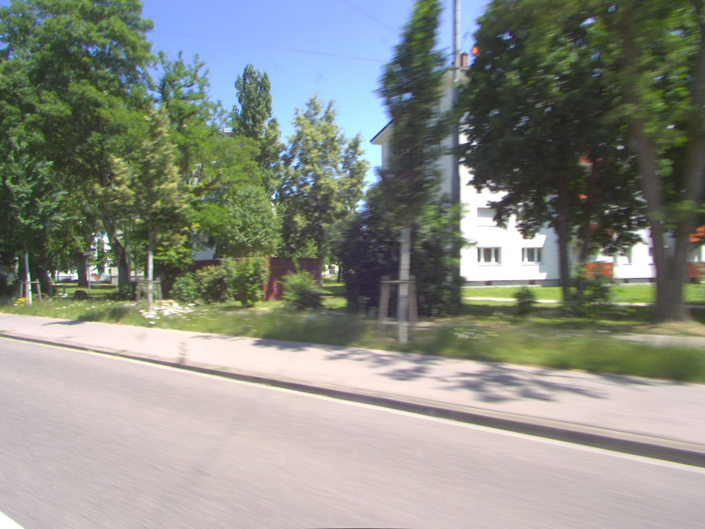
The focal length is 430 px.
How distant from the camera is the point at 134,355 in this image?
317 inches

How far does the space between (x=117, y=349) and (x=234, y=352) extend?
259 cm

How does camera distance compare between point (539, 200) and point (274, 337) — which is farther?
point (539, 200)

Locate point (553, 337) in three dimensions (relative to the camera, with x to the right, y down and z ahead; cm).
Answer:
(354, 123, 756)

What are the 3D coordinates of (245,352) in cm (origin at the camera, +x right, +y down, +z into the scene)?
(-199, 158, 805)

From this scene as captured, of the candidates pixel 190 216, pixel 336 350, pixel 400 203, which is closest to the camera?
pixel 336 350

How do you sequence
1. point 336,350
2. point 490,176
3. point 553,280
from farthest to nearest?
point 553,280, point 490,176, point 336,350

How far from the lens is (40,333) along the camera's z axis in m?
11.2

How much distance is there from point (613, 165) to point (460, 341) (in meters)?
11.6

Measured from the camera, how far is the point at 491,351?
7195 millimetres

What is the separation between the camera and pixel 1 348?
9.30m

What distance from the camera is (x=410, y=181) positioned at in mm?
8675

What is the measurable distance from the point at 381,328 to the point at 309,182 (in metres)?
17.7

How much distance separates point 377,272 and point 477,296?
1462 cm

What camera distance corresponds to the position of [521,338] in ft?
23.5

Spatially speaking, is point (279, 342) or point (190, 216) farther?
point (190, 216)

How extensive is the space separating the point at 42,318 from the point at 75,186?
1434 centimetres

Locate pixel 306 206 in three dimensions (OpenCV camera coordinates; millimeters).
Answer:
(-2475, -2995, 23490)

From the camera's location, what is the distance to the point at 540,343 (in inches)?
295

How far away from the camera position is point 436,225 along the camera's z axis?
12.3m

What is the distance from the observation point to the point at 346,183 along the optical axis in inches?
1042

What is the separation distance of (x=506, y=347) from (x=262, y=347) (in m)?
4.59

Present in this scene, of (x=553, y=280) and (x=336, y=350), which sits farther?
(x=553, y=280)
